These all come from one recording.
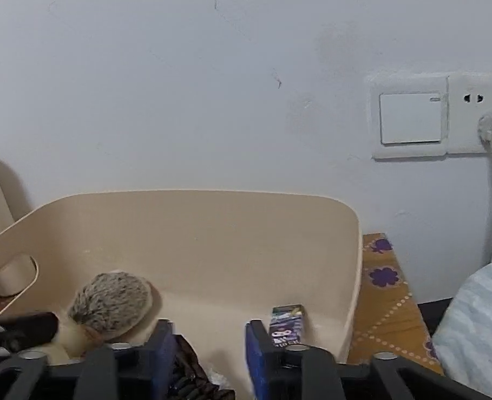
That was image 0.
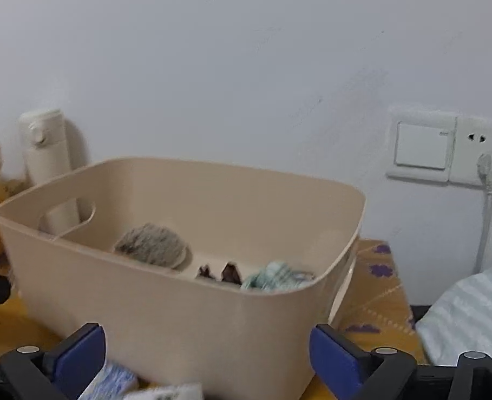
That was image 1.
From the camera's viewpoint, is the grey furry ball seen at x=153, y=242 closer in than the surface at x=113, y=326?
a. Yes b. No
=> b. No
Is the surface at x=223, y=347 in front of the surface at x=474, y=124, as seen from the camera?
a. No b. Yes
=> b. Yes
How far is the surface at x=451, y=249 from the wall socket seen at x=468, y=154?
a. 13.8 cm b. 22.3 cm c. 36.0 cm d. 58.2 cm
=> a. 13.8 cm
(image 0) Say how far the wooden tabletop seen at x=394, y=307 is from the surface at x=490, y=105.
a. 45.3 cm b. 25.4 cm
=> b. 25.4 cm
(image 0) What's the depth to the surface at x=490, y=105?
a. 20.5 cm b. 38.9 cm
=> b. 38.9 cm
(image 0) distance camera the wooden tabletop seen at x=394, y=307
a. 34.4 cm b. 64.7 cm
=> a. 34.4 cm
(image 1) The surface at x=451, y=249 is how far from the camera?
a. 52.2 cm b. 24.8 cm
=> a. 52.2 cm
